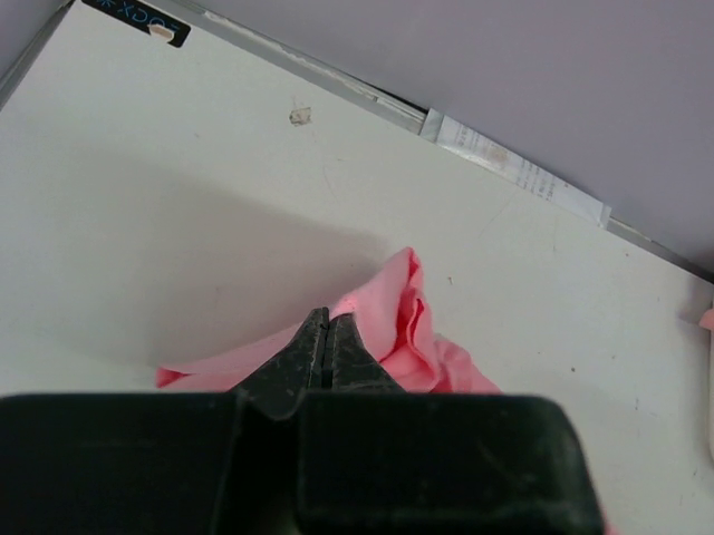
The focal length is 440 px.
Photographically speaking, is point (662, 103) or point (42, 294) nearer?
point (42, 294)

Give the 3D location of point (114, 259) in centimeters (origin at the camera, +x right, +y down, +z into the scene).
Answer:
(-22.9, -1.2, 42.6)

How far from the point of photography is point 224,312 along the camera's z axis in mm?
447

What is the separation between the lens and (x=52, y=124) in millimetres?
435

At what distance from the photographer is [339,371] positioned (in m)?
0.092

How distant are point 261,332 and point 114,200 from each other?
20.0 centimetres

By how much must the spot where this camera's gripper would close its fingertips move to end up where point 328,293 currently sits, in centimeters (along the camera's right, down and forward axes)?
(-1.7, 0.8, 33.6)

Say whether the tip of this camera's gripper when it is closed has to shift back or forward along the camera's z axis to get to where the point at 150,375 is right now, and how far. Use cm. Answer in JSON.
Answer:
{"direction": "forward", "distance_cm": 26.4}

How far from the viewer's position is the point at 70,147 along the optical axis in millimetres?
435

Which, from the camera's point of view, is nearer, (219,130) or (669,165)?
(219,130)

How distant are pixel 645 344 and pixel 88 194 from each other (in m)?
0.723

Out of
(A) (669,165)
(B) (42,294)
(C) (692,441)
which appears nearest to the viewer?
(B) (42,294)

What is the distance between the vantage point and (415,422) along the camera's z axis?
0.110 ft

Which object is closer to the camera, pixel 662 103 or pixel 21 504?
pixel 21 504

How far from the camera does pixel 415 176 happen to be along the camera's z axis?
1.815 feet

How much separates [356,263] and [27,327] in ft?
1.067

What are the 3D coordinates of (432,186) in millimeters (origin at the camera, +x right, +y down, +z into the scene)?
(107, -108, 558)

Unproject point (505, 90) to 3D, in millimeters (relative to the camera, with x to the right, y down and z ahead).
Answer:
(189, -218, 524)

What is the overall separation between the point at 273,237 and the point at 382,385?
1.339ft

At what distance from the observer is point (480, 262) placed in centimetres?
55.5

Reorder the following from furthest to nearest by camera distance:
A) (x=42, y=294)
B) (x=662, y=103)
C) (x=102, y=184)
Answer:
(x=662, y=103)
(x=102, y=184)
(x=42, y=294)

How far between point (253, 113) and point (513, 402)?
1.713 feet

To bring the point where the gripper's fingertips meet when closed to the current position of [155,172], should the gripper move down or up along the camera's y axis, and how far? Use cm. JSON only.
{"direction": "up", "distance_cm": 12.1}

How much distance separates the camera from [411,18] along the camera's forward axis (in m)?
0.472

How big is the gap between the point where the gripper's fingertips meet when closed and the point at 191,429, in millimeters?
116

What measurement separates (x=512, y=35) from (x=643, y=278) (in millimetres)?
411

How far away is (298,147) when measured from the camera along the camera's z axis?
1.679 ft
